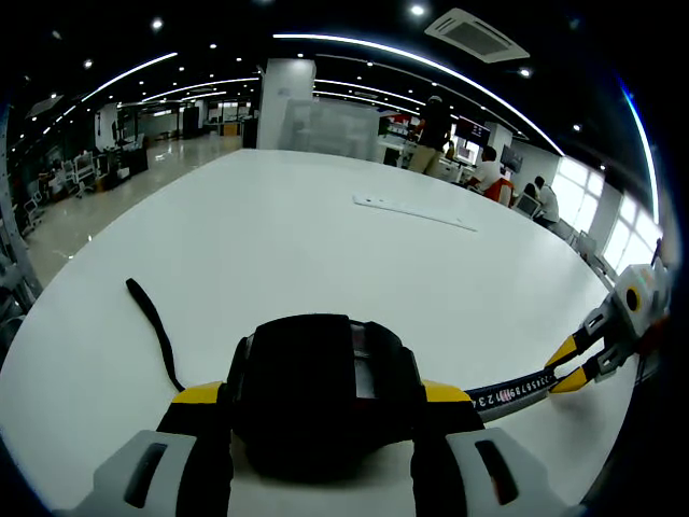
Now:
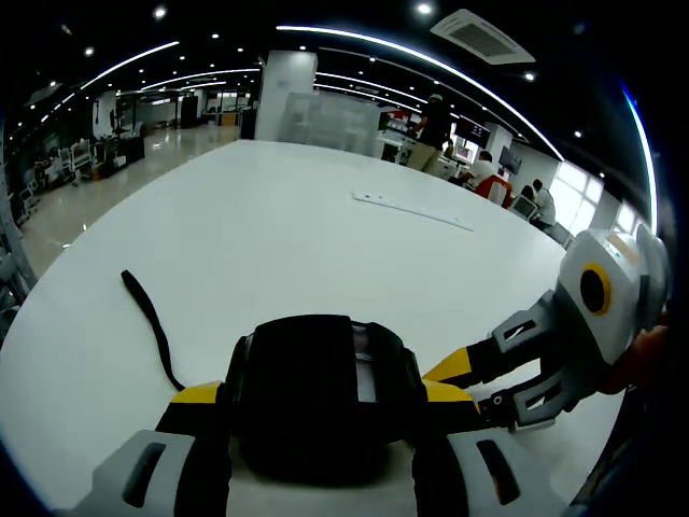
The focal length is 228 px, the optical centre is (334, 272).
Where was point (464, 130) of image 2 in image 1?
[464, 131]
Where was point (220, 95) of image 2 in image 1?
[220, 105]
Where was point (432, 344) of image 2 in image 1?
[435, 343]
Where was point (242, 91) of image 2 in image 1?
[243, 100]
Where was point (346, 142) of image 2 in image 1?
[347, 148]
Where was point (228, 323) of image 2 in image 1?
[231, 326]
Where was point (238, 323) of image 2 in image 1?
[242, 326]
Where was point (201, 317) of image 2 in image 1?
[204, 320]
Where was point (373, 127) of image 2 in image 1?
[373, 132]
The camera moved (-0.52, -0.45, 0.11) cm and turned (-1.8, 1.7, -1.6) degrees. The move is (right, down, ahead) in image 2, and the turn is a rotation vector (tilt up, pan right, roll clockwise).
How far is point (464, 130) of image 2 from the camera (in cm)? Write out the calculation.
In image 1: (464, 131)
Lens distortion: too large to triangulate
Depth ≈ 413.9 cm
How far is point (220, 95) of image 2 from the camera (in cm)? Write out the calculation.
In image 1: (220, 105)
Lens distortion: too large to triangulate
Depth ≈ 394.3 cm
